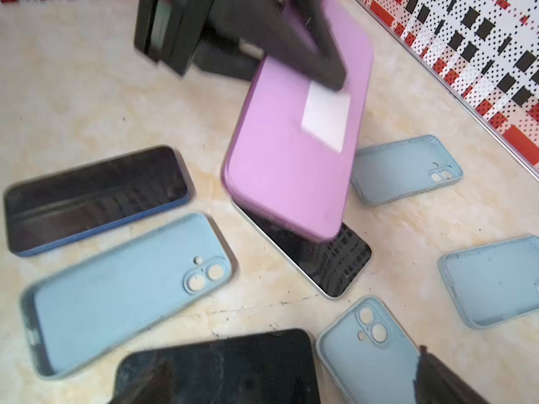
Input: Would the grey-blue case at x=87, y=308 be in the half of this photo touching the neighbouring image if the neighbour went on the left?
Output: Yes
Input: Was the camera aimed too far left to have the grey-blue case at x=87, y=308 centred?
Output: No
